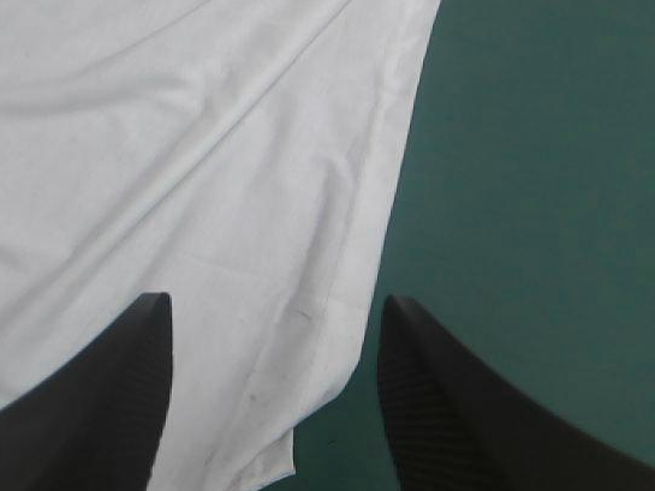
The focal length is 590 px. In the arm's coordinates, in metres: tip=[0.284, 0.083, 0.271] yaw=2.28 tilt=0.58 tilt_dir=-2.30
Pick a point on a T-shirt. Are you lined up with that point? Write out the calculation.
T-shirt: at (135, 107)
Spot straight below the gripper: (299, 321)
Gap right in the picture: about -0.095 m
Gap up in the picture: about 0.118 m
Picture right, in the arm's axes = (cos(yaw), sin(yaw)) = (cos(2.28), sin(2.28)) = (-0.651, 0.759)
Picture up, in the arm's axes = (-sin(yaw), cos(yaw)) = (-0.759, -0.651)
Move = gap right * picture right + gap up * picture up = -0.095 * (-0.651, 0.759) + 0.118 * (-0.759, -0.651) = (-0.028, -0.149) m
New position = tip + move = (0.284, 0.083) + (-0.028, -0.149) = (0.256, -0.066) m
Distance to move = sqrt((-0.028)^2 + (-0.149)^2) = 0.152 m
Lined up (within 0.02 m)? 0.152 >= 0.02, so no
